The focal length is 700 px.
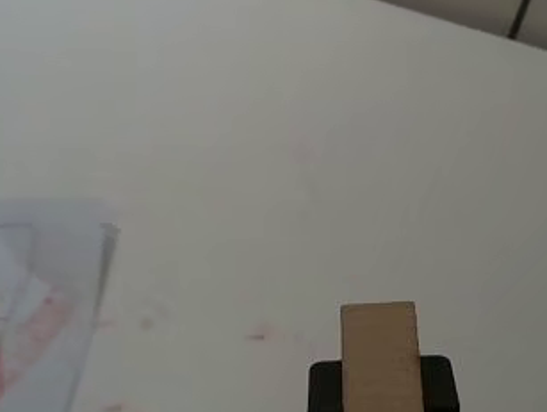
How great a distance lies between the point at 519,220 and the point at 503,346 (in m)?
0.064

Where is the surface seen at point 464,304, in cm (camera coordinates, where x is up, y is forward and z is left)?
(-4.1, 28.3, -7.9)

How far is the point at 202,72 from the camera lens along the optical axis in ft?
1.141

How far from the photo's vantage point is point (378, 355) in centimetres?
16.0

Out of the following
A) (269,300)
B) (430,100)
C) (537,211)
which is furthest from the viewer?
(430,100)

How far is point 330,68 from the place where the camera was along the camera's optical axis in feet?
1.158

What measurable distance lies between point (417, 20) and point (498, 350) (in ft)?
0.622

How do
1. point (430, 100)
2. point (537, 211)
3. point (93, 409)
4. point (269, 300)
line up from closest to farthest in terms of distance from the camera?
point (93, 409) → point (269, 300) → point (537, 211) → point (430, 100)

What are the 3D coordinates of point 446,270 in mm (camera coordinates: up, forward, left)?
(-27, 292, -74)

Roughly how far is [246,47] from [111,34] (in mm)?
67

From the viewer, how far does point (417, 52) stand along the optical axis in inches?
14.24

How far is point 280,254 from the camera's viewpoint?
0.294 meters

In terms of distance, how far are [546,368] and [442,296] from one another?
0.050m

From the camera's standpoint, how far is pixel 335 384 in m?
0.161

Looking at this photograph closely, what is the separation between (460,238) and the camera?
0.988 ft

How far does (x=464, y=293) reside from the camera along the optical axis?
0.937 feet

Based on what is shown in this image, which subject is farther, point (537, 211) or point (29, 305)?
point (537, 211)

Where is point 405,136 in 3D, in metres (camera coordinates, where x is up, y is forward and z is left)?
(0.033, 0.331, -0.063)

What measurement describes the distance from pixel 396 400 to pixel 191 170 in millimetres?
184

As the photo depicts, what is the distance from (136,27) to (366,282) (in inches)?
7.01

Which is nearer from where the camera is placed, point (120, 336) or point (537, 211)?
point (120, 336)

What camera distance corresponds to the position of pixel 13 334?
0.269m

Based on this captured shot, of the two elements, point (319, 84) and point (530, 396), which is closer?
point (530, 396)
